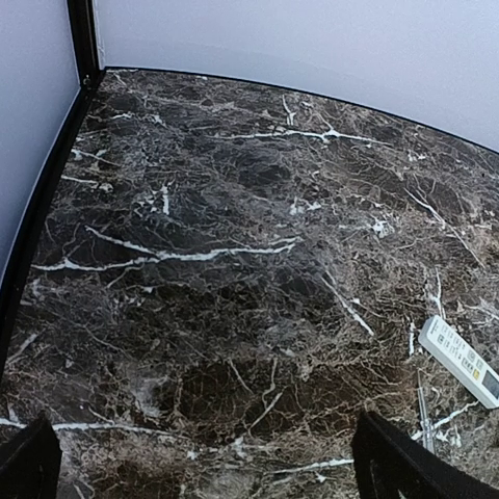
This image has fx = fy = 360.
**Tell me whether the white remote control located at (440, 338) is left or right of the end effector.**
right

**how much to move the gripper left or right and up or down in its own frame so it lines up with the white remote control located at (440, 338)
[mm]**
right: 262, down: 133

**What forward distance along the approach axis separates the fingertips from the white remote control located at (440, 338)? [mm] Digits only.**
196

